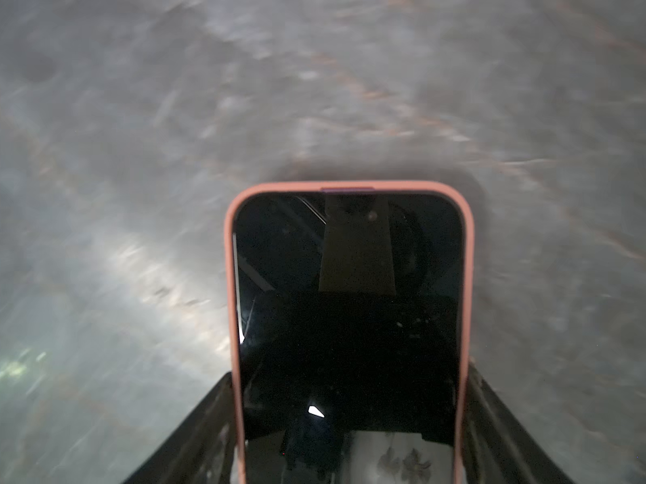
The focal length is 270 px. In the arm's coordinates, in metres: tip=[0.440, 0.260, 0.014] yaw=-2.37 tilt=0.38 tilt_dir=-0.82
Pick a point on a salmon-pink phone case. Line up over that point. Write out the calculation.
Salmon-pink phone case: at (362, 187)
Where the gripper would land: (343, 388)
Error right in the image: about 0.005 m
Error up in the image: about 0.064 m
Image right, in the arm's axes = (cos(yaw), sin(yaw)) = (cos(-2.37), sin(-2.37)) = (-0.717, -0.697)
Image up, in the arm's axes = (-sin(yaw), cos(yaw)) = (0.697, -0.717)
Move = error right * image right + error up * image up = 0.005 * (-0.717, -0.697) + 0.064 * (0.697, -0.717) = (0.041, -0.049) m
Goal = tip + move = (0.440, 0.260) + (0.041, -0.049) = (0.481, 0.211) m
Length of the move = sqrt(0.041^2 + (-0.049)^2) = 0.064 m
Lined up before the move (within 0.02 m)? 0.064 >= 0.02, so no
